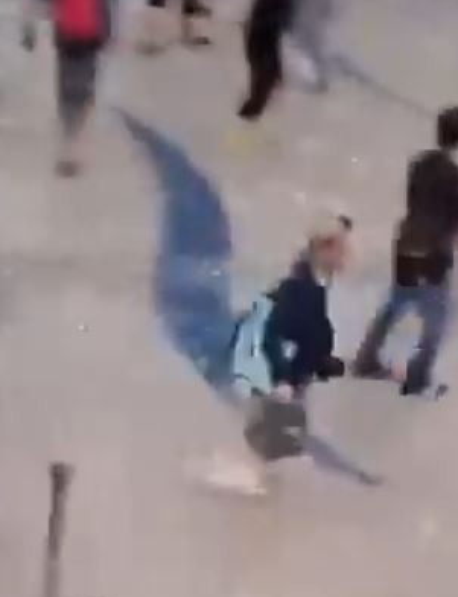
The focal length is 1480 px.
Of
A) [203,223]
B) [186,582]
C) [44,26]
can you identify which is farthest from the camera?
[44,26]

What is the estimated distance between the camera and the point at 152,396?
6805 millimetres

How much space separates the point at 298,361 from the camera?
5.91 m

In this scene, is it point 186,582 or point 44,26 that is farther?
point 44,26

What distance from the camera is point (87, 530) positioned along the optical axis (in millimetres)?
5894

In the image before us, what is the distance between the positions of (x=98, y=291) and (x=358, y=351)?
1.39 metres

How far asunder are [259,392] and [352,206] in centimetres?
297

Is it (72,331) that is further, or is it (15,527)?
(72,331)

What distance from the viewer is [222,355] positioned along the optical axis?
23.6 feet

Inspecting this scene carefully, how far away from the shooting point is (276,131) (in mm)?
9656

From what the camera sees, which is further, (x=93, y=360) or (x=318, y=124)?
(x=318, y=124)

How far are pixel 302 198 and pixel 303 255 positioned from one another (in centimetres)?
299

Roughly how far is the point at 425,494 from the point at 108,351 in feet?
5.59

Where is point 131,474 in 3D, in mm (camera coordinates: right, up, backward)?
(-413, -745, -6274)

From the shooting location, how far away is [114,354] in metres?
7.11

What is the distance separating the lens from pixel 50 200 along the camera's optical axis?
8478mm

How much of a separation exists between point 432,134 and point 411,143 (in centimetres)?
21

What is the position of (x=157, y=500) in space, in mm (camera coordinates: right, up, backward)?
(-296, -836, -6132)

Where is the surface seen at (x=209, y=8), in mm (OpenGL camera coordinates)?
(-151, 2208, -11368)

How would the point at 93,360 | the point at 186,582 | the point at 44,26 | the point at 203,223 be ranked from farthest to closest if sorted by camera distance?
the point at 44,26, the point at 203,223, the point at 93,360, the point at 186,582

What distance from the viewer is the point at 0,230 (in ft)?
26.4

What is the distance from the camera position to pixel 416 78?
10801mm

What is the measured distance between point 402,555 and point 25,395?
6.11ft
